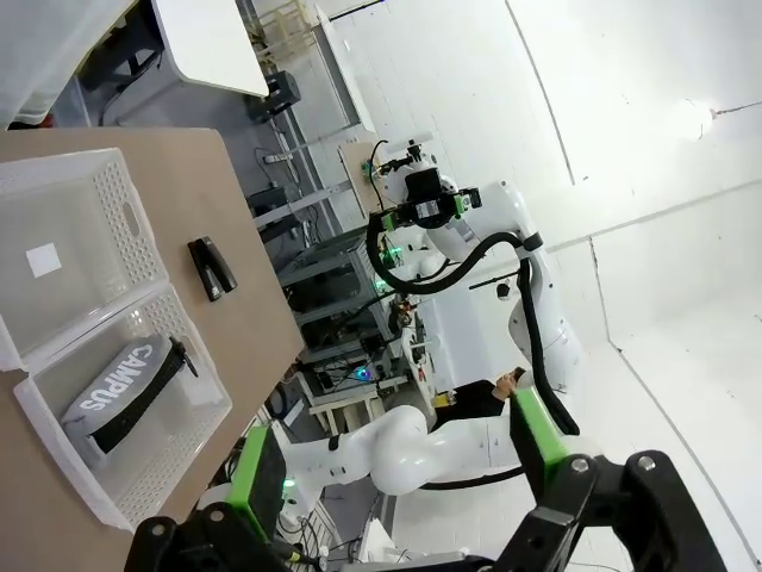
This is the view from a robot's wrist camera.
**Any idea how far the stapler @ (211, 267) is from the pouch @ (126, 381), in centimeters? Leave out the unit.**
29.8

